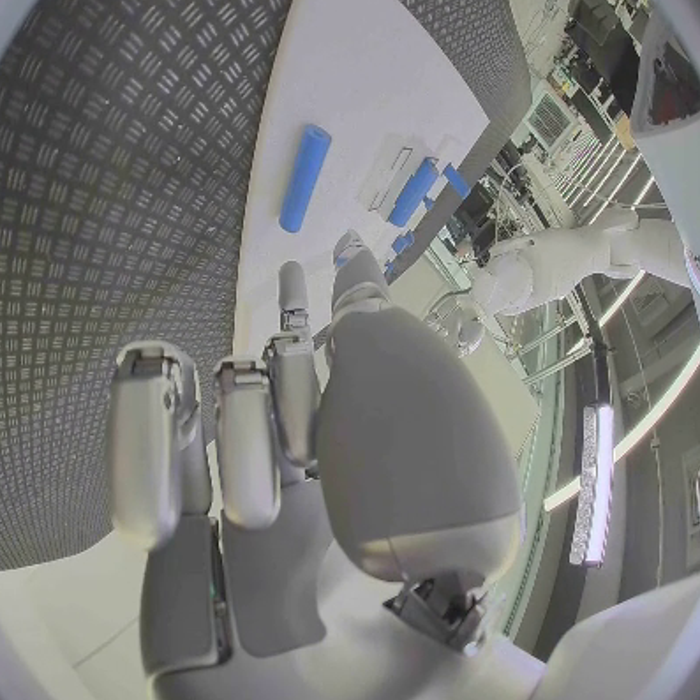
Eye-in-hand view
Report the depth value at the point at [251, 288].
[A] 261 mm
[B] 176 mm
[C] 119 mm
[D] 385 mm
[B] 176 mm
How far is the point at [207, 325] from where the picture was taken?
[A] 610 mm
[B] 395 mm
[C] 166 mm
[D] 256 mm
[C] 166 mm
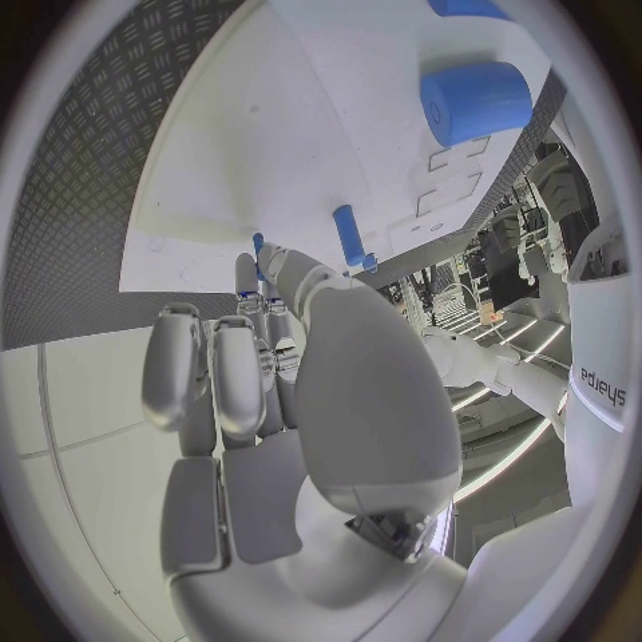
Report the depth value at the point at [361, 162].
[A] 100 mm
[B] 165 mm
[A] 100 mm
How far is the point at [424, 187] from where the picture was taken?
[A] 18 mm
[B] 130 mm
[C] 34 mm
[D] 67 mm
[B] 130 mm
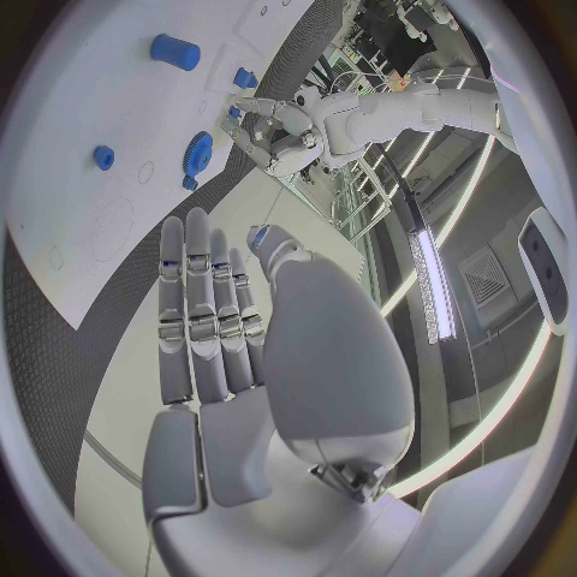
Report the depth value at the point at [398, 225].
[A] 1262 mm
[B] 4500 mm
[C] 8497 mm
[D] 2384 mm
[D] 2384 mm
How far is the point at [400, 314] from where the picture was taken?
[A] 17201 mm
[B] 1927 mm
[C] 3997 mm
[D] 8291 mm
[B] 1927 mm
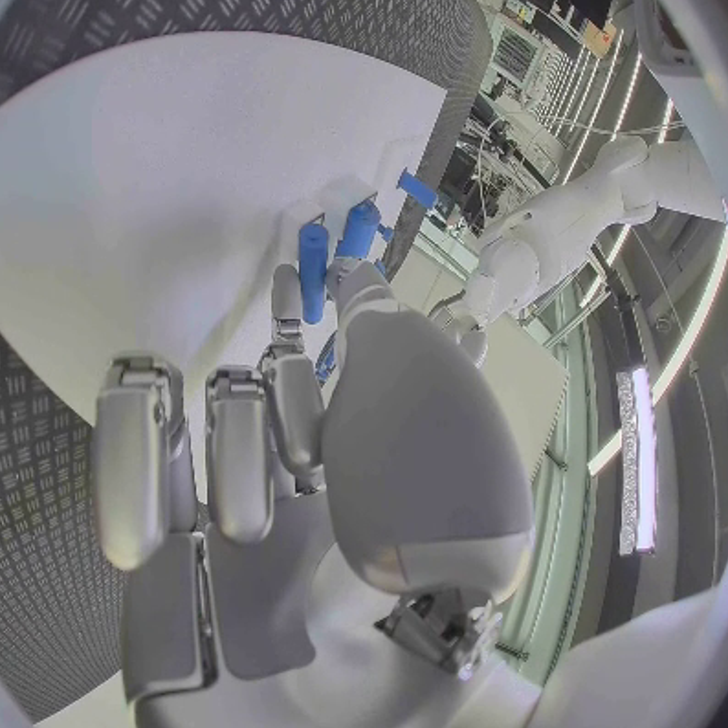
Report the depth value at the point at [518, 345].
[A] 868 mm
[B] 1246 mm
[B] 1246 mm
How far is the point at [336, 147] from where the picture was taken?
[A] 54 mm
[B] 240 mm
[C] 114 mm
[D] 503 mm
[C] 114 mm
